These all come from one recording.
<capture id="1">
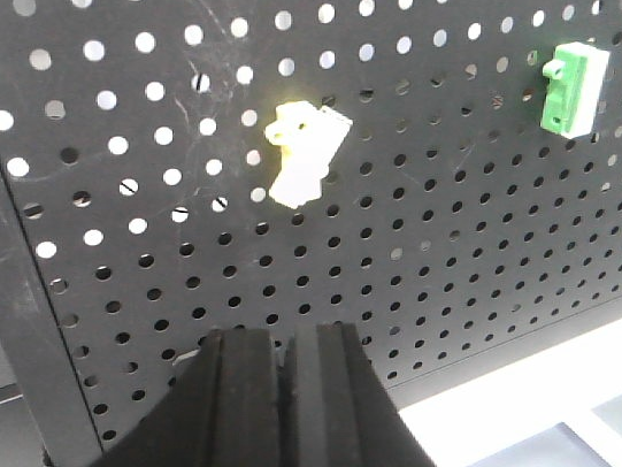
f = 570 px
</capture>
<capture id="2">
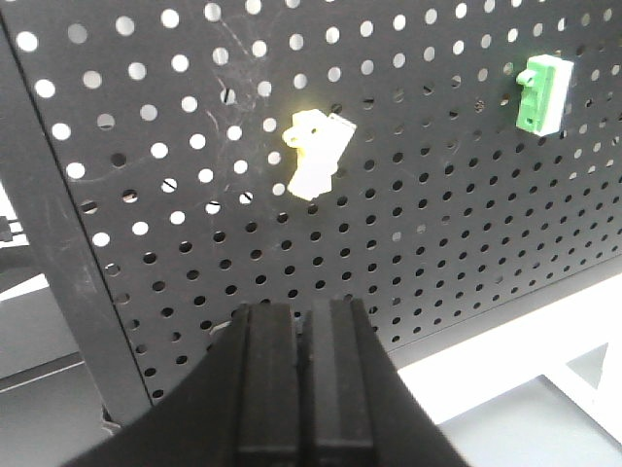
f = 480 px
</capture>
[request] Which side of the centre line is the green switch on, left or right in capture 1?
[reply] right
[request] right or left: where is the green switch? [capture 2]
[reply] right
